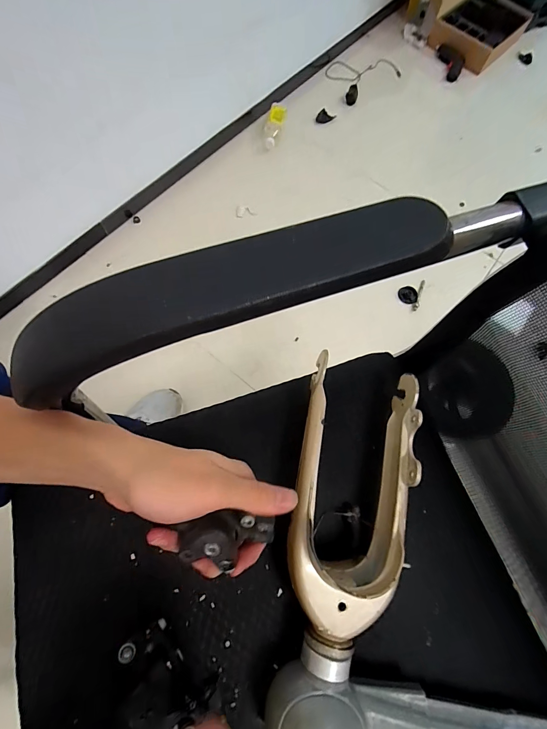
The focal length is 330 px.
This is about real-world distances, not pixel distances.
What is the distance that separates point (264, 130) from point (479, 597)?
1304 millimetres

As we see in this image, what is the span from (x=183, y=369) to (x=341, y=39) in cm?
136.3

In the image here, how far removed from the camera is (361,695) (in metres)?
0.259

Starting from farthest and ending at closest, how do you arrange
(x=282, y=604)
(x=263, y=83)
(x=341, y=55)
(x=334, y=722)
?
(x=341, y=55) > (x=263, y=83) > (x=282, y=604) > (x=334, y=722)

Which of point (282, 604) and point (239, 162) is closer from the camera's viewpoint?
point (282, 604)

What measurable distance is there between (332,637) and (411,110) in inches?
65.39

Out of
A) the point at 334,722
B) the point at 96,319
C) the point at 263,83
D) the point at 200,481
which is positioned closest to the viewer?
the point at 96,319

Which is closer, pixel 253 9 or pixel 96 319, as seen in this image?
pixel 96 319

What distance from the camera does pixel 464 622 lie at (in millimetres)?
352

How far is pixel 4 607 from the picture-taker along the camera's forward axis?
28.40 inches

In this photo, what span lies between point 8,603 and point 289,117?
5.082 ft

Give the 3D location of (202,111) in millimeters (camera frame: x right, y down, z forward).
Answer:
(-238, -850, 1118)

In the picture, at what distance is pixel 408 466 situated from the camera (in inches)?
11.88

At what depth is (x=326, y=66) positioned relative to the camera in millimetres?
1262

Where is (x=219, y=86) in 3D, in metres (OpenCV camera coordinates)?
(-0.164, -0.854, 1.022)

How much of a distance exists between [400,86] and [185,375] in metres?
1.404

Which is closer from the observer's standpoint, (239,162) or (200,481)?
(200,481)

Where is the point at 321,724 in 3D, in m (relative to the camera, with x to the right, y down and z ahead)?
(0.035, 0.264, 0.244)

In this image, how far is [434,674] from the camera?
30.3cm

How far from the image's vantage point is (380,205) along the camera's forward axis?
199mm

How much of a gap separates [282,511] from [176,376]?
28.32 inches

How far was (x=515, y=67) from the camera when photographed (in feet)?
4.223

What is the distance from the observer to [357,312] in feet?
3.314
